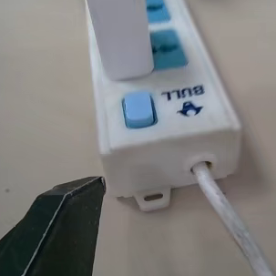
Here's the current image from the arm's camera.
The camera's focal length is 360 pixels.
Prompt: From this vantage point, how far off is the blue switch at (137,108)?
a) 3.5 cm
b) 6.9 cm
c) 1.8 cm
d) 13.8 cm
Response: d) 13.8 cm

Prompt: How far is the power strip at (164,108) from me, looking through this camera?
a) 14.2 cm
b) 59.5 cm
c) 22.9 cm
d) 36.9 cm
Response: a) 14.2 cm

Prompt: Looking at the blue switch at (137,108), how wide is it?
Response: 1.2 cm.

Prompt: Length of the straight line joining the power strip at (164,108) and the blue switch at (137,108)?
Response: 1.1 cm.

